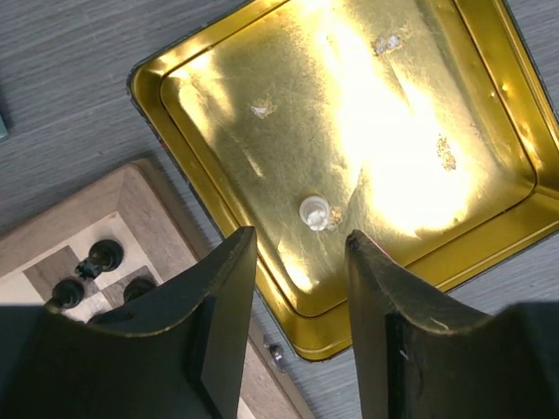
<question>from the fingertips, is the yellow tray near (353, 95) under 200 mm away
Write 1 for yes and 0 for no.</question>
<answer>1</answer>
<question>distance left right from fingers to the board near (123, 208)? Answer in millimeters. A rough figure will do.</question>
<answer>left by 95</answer>
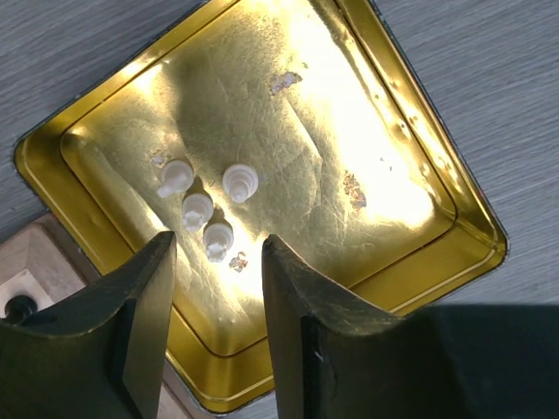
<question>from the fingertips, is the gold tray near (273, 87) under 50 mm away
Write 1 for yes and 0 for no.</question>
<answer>0</answer>
